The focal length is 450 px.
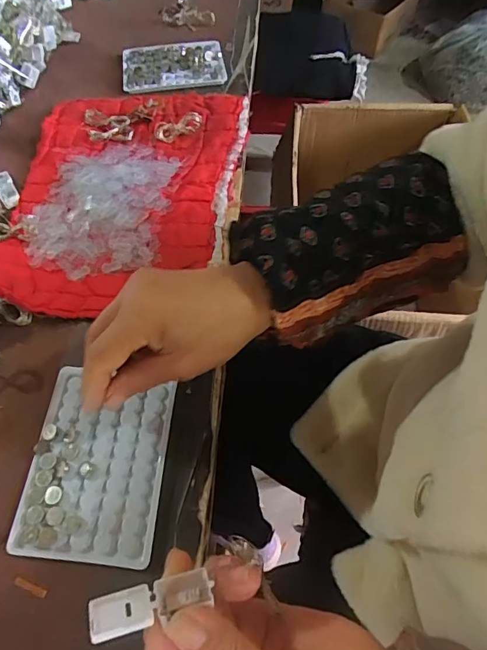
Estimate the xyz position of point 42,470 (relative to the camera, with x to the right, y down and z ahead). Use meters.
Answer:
(-0.141, 0.101, 0.314)

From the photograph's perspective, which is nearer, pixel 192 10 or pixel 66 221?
pixel 66 221

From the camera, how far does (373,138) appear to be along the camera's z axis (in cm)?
91.8

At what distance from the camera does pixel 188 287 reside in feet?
0.883

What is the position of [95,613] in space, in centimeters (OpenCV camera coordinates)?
(-6.8, 12.9, 21.0)

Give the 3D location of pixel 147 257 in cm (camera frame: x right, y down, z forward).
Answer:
(-9.0, -6.4, 40.7)

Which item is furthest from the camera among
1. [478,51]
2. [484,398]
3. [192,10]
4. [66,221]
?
[478,51]

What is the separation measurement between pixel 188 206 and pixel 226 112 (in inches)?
6.00

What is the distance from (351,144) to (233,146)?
0.535 metres

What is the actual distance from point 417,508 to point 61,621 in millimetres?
222

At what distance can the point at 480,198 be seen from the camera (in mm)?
296

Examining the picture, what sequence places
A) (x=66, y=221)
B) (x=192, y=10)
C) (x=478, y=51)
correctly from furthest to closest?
(x=478, y=51) → (x=192, y=10) → (x=66, y=221)

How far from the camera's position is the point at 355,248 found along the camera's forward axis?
0.930 ft

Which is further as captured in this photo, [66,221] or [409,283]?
[66,221]

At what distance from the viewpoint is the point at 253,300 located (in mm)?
274

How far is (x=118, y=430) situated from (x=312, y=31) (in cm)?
107.7

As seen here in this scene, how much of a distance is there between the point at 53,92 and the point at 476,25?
1.644 m

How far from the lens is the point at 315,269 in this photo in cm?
27.5

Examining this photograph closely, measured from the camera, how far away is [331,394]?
0.459 meters

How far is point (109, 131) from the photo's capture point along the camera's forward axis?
1.586 feet

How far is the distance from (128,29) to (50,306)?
0.470 meters

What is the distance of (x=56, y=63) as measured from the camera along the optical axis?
1.822 ft

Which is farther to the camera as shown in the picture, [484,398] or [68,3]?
[68,3]
